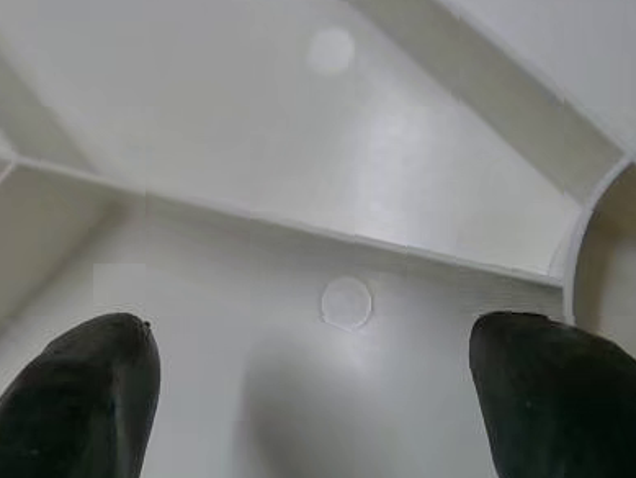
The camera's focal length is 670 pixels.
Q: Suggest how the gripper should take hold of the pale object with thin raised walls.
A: Pinch one of the thin walls gently and squarely, so that it doesn't bend or crack.
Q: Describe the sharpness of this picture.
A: The picture is rather soft, with little fine detail.
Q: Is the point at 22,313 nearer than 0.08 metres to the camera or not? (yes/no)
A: No.
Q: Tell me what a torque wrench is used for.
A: Tightening fasteners to a set torque
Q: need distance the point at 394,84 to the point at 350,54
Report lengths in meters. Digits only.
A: 0.012
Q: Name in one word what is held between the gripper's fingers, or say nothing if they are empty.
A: Nothing
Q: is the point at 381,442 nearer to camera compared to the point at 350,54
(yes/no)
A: Yes.
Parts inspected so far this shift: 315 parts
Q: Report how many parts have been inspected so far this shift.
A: 315 parts have been inspected so far this shift.
